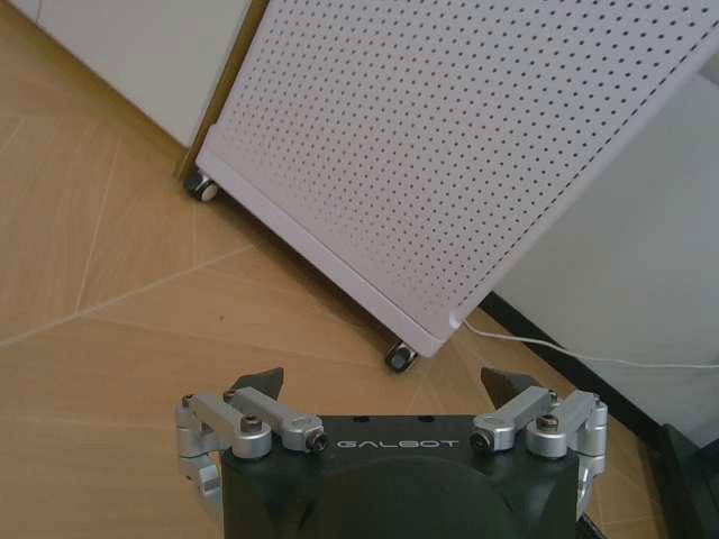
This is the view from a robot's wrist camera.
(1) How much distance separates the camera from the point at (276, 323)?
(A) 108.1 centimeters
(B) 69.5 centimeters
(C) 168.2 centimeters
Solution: B
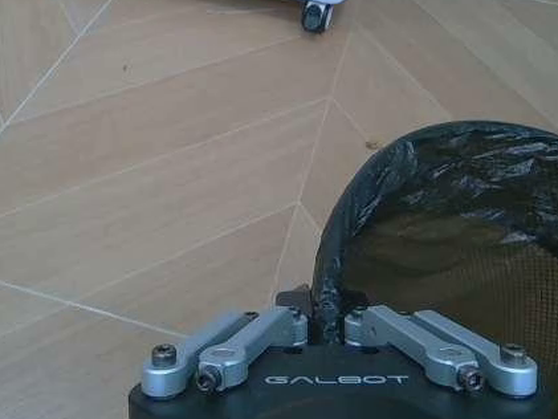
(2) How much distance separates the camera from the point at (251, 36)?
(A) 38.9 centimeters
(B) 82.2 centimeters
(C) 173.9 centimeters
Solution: B
